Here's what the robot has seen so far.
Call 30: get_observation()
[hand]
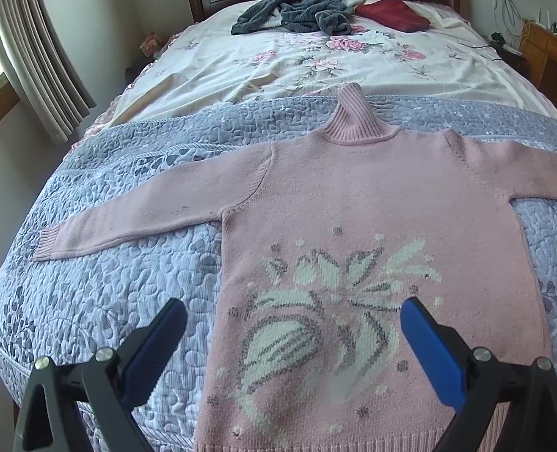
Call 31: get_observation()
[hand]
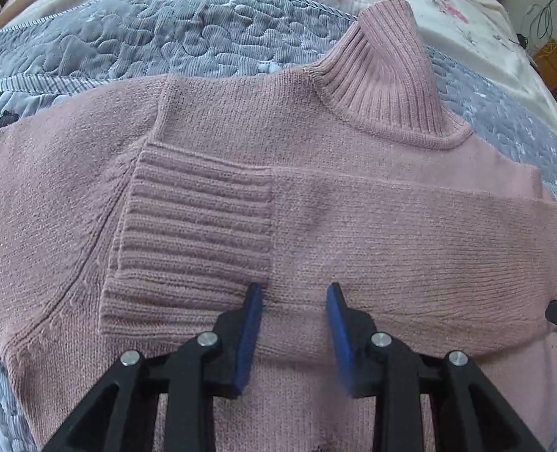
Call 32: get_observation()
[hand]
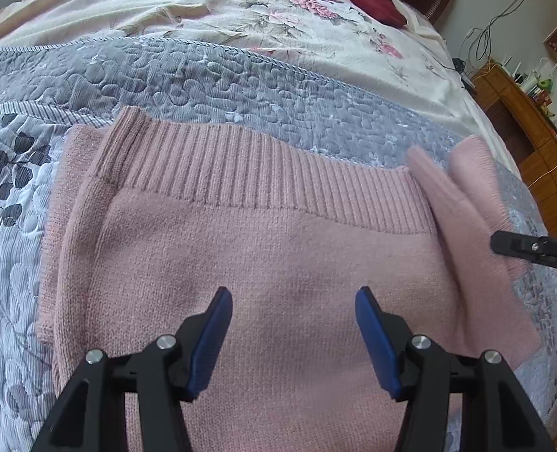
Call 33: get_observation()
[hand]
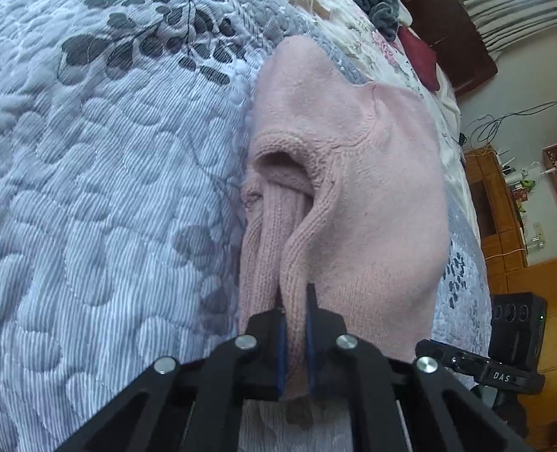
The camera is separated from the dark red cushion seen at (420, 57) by 90 centimetres.
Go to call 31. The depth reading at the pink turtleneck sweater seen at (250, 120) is 14 centimetres.
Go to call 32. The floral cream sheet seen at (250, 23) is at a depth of 36 centimetres.
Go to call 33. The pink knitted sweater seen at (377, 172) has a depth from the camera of 17 centimetres.
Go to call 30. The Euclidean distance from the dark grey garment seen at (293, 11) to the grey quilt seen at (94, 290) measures 123 centimetres.
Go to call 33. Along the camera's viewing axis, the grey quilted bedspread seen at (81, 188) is 9 centimetres out.
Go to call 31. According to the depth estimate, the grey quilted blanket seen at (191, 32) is 16 centimetres from the camera.
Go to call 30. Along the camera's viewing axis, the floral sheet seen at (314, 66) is 68 centimetres out.
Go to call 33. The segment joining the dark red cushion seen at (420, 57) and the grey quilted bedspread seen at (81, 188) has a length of 134 centimetres.
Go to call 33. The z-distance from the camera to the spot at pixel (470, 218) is 77 centimetres.
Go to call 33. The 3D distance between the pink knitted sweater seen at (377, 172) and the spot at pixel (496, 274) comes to 193 centimetres.
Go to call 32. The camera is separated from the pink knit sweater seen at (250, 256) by 16 centimetres.
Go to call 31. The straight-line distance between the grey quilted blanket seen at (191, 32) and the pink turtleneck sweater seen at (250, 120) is 12 centimetres.
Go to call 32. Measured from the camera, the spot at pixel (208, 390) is 12 centimetres away.
